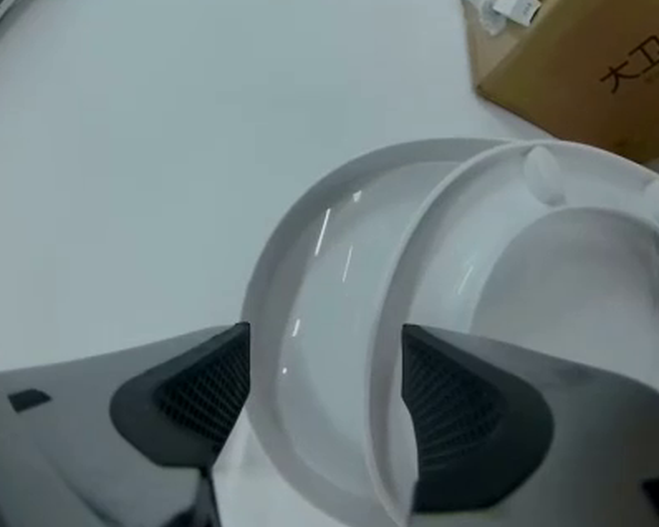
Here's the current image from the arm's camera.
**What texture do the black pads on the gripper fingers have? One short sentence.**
The black pads have a crosshatched grid texture.

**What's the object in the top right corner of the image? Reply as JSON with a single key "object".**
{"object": "cardboard box"}

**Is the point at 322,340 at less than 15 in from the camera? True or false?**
true

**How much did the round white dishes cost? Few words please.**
Can't tell from the photo.

